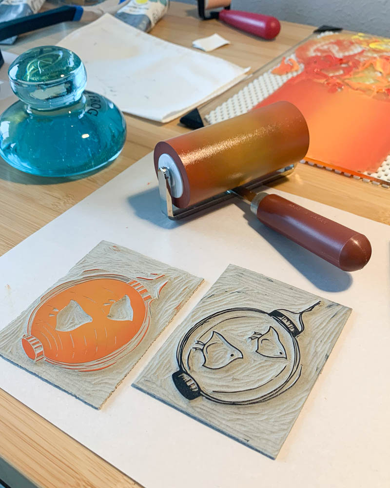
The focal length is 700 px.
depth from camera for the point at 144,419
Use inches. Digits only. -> 15.2
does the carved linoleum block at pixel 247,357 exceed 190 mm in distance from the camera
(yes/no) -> yes
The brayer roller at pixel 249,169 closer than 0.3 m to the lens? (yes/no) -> no
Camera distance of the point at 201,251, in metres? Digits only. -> 0.482
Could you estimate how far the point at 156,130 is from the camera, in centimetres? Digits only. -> 62.2
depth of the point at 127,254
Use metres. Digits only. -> 0.478
